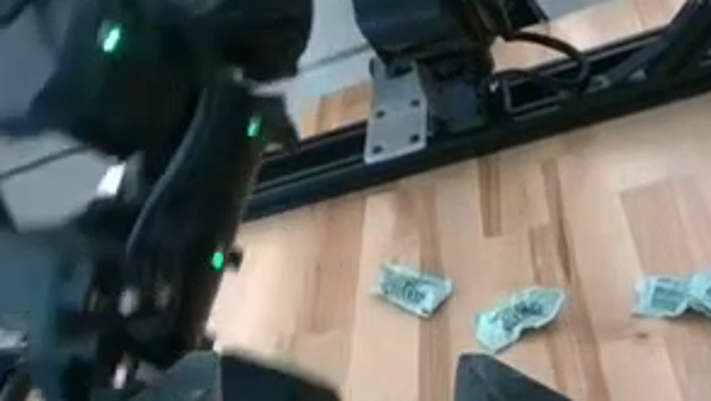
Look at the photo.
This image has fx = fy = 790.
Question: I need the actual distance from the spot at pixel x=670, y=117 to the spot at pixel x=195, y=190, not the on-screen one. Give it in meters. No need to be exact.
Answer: Close to 0.38 m.

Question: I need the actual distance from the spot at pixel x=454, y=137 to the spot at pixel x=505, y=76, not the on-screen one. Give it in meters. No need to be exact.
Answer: Close to 0.06 m.

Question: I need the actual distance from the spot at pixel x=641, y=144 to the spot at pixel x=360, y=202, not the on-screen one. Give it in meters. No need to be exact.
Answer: Close to 0.20 m.

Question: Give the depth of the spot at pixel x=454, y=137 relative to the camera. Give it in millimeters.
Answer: Maybe 601 mm.

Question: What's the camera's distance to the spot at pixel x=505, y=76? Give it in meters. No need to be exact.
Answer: Depth: 0.61 m.

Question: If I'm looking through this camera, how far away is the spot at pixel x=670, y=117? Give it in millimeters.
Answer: 557 mm, roughly.

